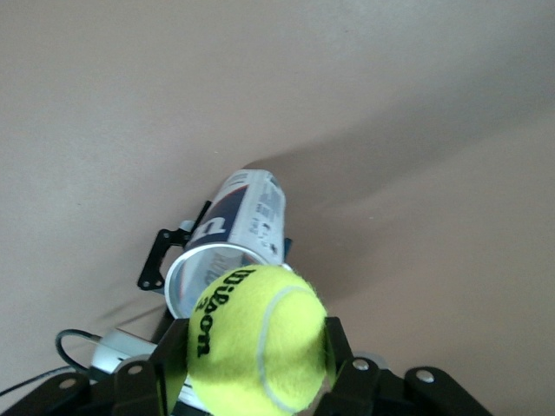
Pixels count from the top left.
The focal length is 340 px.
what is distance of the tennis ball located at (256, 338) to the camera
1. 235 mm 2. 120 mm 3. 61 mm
2. 120 mm
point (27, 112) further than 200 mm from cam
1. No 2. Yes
2. Yes
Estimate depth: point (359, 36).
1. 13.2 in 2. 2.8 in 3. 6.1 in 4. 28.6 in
1. 13.2 in
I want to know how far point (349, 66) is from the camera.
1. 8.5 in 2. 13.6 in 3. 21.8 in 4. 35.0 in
2. 13.6 in
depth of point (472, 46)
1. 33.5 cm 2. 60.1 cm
1. 33.5 cm
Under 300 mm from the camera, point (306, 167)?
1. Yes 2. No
2. No
